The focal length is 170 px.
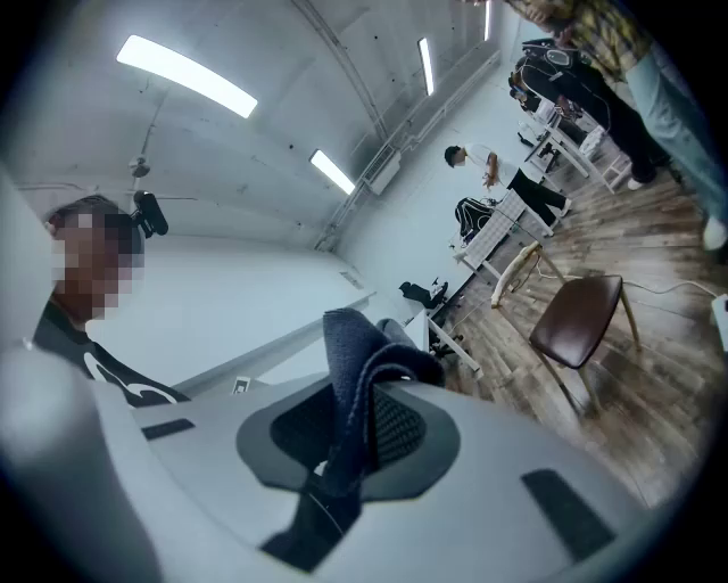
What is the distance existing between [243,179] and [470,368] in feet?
11.025

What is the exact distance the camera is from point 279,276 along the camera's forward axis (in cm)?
210.4

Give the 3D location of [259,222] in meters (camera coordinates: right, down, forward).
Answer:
(-1.389, -1.018, 2.234)

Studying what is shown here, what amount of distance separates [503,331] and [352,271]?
3.284 m

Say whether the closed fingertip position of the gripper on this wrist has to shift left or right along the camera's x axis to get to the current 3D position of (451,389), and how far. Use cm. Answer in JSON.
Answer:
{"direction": "right", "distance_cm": 92.0}

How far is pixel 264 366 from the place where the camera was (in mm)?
1220

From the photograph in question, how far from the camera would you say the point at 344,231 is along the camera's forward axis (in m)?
4.198

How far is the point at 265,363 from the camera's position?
1.240 meters

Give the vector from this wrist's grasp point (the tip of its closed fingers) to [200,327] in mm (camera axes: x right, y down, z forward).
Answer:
(-1072, 192, 848)

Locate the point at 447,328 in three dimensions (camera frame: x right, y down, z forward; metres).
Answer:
(1.576, 0.619, 2.703)

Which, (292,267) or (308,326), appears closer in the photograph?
(308,326)

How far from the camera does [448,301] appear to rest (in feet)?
11.679

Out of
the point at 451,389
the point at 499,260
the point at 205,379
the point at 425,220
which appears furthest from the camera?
the point at 425,220

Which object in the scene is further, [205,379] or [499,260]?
[499,260]

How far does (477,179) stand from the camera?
2.843m

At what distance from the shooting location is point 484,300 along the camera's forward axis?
7.161 feet

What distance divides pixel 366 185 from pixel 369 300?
2.547 meters

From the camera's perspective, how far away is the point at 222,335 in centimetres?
104.0

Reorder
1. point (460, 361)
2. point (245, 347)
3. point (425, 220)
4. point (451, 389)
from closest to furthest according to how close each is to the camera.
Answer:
point (245, 347) < point (451, 389) < point (460, 361) < point (425, 220)

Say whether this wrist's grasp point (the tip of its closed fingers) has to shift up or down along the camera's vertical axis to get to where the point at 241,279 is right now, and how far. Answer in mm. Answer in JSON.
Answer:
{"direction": "up", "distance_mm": 185}

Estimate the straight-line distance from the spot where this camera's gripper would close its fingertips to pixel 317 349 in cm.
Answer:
179.0

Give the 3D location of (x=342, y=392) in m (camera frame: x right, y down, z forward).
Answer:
(-0.006, 0.052, 0.083)

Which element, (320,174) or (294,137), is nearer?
(294,137)

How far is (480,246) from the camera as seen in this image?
1.680 metres

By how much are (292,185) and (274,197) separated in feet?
1.195

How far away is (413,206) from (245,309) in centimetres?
376.0

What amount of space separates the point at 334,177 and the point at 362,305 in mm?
2249
